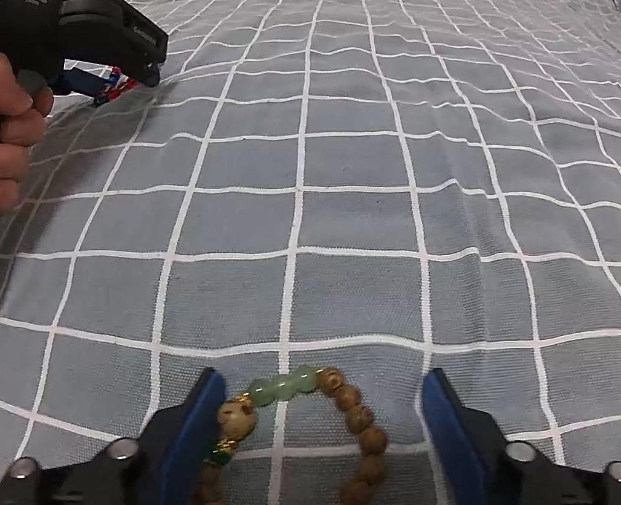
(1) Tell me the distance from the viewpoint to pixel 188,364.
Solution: 11.2 cm
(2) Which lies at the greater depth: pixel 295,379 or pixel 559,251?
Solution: pixel 559,251
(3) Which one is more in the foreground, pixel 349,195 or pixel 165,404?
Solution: pixel 165,404
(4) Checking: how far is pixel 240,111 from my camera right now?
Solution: 19.8 cm
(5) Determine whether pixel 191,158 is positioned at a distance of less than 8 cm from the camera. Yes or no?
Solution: no
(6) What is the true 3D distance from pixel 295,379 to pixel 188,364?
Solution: 3.6 cm
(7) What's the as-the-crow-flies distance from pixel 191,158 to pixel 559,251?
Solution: 17.8 cm
